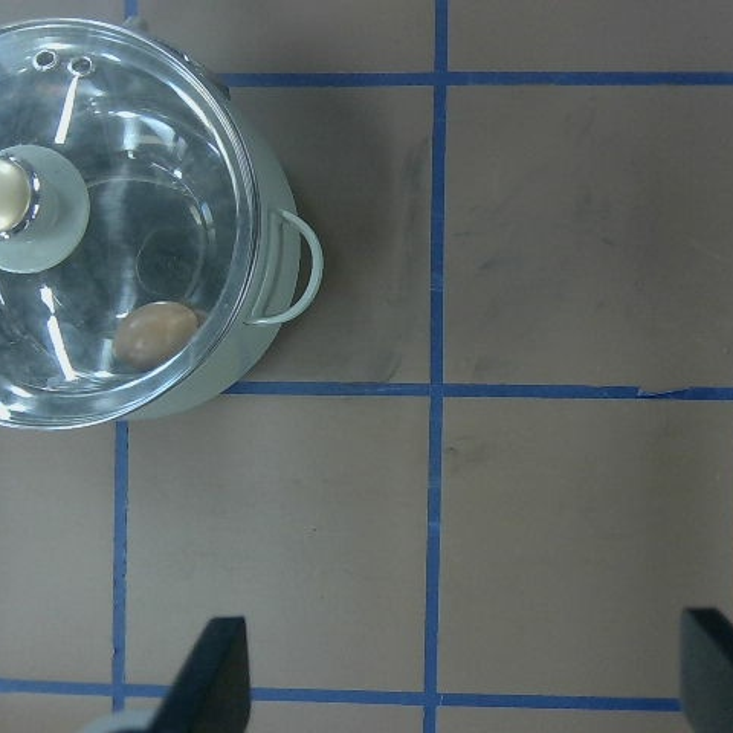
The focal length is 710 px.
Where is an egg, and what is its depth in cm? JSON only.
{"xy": [159, 329], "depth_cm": 46.6}
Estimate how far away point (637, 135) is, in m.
0.534
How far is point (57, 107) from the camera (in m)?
0.443
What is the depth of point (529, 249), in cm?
53.8
